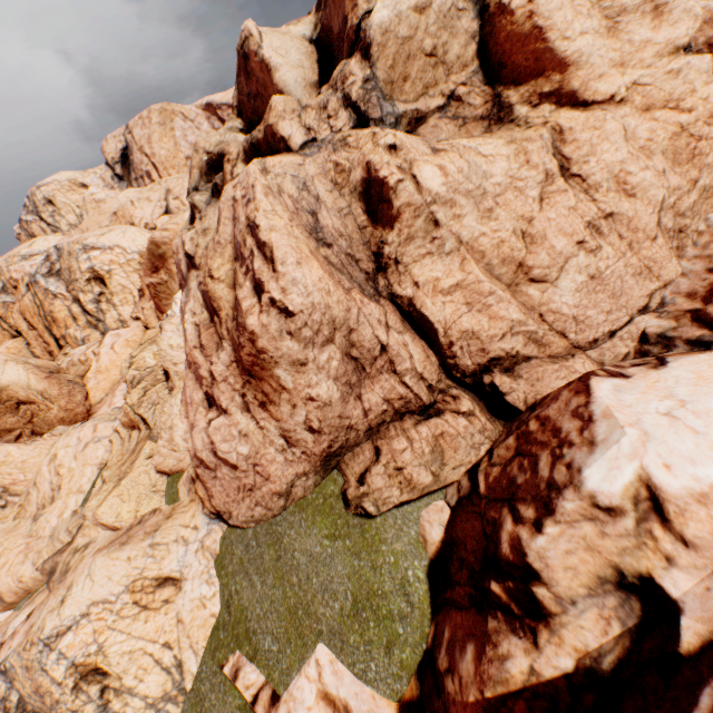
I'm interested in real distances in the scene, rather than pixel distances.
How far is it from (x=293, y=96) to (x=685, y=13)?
7287 mm

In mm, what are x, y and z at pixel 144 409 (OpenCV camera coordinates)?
(-6990, 1743, 11742)

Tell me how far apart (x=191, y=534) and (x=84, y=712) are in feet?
11.3

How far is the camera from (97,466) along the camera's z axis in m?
14.9

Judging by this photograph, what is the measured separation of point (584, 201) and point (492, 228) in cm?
153

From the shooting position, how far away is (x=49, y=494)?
14.8 m

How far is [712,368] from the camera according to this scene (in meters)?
4.64

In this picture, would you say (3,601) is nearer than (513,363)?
No

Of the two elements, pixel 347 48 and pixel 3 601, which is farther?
pixel 3 601

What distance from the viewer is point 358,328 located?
6.47m

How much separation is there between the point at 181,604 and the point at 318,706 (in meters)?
4.07

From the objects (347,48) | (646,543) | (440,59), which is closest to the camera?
(646,543)

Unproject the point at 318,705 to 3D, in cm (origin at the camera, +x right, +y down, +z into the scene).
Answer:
(-63, 569, 580)

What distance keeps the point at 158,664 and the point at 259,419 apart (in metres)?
5.88

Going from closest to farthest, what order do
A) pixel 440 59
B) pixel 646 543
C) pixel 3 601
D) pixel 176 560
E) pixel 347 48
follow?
pixel 646 543, pixel 440 59, pixel 347 48, pixel 176 560, pixel 3 601

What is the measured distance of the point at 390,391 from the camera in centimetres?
679

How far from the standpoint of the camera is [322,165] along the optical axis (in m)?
7.01

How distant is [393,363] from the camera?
670 centimetres

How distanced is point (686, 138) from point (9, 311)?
70.1 meters

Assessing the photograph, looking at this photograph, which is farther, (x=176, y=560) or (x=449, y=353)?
(x=176, y=560)

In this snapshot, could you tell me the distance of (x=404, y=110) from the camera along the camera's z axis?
6.98 meters

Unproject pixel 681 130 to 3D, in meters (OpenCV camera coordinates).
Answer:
(5.27, -3.66, 5.79)

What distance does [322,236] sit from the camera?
6.70m
